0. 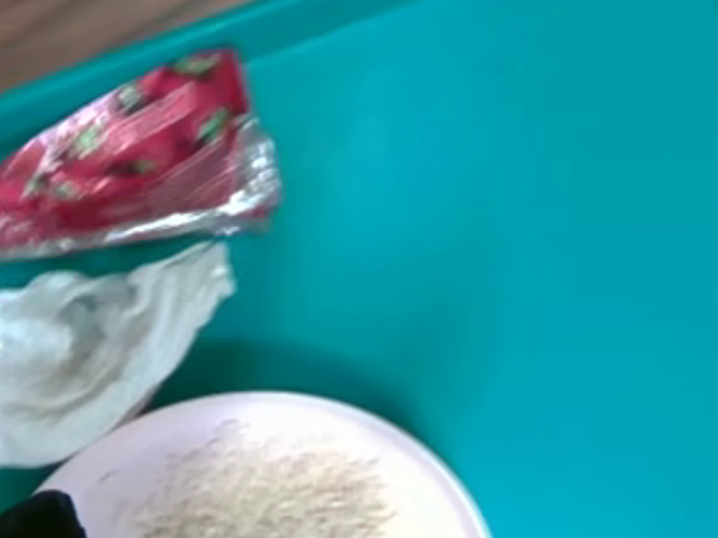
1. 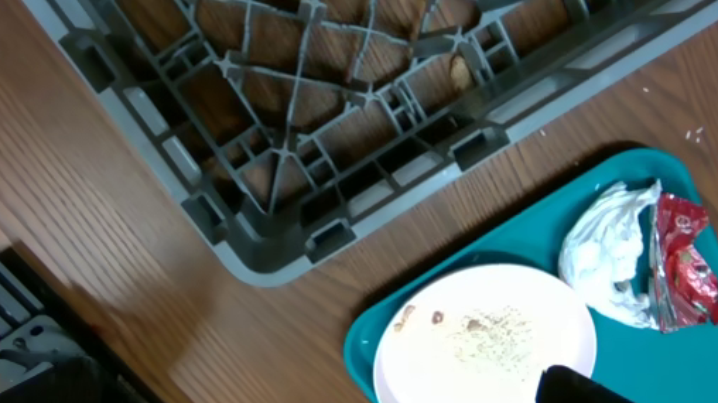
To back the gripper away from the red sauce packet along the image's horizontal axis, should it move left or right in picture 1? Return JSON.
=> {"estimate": "left"}
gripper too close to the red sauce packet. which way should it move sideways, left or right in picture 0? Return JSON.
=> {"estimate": "right"}
